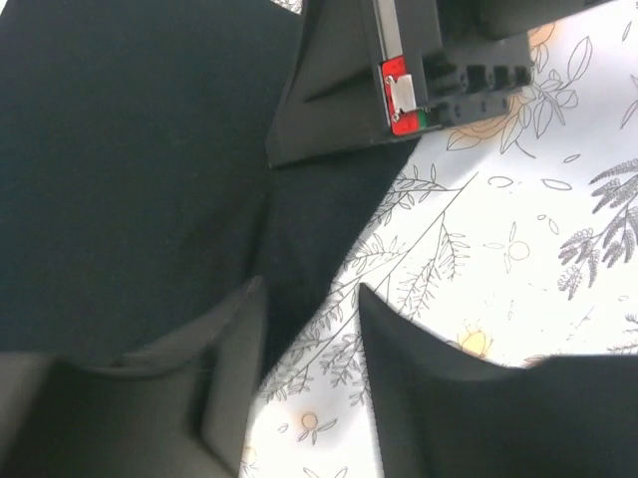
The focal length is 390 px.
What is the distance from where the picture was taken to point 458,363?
0.228 feet

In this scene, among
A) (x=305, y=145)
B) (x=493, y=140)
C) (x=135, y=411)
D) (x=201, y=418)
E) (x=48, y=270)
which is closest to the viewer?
(x=135, y=411)

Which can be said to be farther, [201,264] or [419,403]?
[201,264]

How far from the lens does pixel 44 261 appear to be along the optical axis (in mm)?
209

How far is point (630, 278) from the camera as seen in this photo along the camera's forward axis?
6.80 inches

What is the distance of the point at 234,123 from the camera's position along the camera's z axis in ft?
0.643

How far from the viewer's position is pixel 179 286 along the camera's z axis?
0.614 feet

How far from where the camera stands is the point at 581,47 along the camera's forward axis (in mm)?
177

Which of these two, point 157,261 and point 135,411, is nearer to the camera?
point 135,411

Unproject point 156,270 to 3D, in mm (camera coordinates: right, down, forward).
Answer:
(-75, 13, 190)

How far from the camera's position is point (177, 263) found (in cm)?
18.8

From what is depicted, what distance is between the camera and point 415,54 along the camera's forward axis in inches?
3.82

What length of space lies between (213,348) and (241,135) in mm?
138

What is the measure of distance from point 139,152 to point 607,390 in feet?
0.701

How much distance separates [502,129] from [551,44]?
4.5 cm

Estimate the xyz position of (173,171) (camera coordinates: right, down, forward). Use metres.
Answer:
(-0.070, -0.036, 0.199)

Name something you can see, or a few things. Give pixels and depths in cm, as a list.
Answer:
- shirt (130,179): 20.3 cm

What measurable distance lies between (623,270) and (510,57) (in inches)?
4.58
